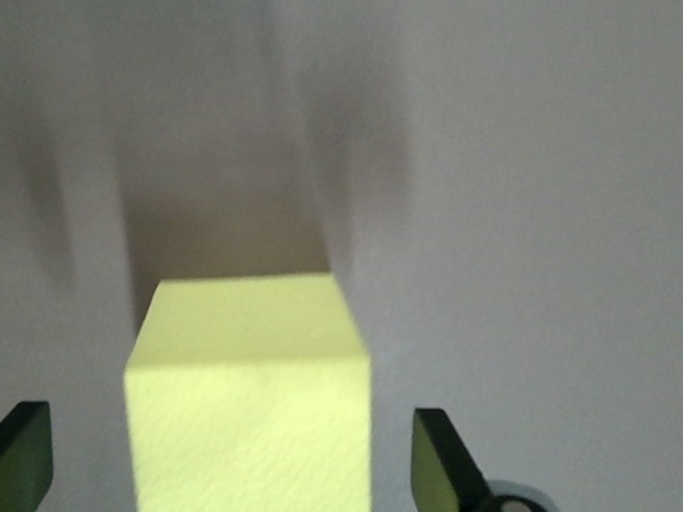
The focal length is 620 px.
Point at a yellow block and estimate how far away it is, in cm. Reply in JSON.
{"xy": [251, 373], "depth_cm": 14.7}
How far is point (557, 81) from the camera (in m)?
0.199
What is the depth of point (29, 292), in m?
0.207
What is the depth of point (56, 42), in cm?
19.1
